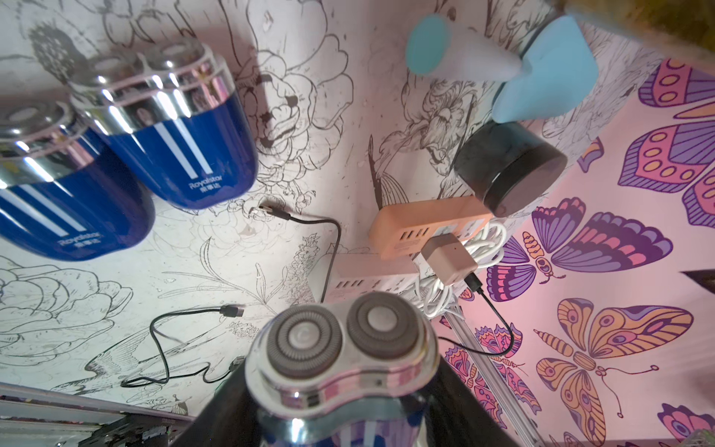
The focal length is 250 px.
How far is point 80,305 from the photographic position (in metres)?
0.187

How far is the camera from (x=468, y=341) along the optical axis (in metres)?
0.809

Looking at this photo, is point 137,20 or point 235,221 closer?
point 137,20

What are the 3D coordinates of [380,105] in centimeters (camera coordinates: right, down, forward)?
(2.4, -7.3, 17.3)

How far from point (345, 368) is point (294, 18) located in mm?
140

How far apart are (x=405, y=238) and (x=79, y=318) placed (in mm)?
283

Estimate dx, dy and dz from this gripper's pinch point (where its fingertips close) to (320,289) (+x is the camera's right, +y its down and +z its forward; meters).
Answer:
(-0.028, 0.021, 0.180)

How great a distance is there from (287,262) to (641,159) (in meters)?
0.497

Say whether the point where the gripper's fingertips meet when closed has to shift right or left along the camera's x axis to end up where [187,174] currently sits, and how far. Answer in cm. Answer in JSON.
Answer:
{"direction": "left", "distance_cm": 7.4}

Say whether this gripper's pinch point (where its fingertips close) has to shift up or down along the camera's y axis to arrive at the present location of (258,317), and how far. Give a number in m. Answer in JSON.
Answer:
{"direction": "down", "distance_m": 0.066}

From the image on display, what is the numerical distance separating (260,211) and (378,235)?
0.126 metres

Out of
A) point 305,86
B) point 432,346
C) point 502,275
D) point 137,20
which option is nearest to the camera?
point 432,346

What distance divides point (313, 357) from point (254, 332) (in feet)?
1.047

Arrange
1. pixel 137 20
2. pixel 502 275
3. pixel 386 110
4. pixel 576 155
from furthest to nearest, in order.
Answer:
1. pixel 502 275
2. pixel 576 155
3. pixel 386 110
4. pixel 137 20

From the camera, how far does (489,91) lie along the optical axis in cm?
20.7

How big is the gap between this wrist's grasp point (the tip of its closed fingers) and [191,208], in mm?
108

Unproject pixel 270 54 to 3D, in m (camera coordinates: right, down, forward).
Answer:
(-0.038, -0.077, 0.126)

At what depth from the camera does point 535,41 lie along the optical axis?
17.9 cm

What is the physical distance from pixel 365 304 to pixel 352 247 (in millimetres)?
213

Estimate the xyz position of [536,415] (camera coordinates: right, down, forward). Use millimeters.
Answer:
(504, 484, 660)

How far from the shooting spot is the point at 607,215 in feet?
1.323

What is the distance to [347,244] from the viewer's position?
0.281m

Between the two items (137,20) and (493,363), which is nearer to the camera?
(137,20)

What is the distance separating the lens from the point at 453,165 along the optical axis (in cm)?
26.0

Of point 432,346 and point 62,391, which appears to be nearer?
point 432,346

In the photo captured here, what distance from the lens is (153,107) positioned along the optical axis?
92 millimetres

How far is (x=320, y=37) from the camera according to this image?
13.0 centimetres
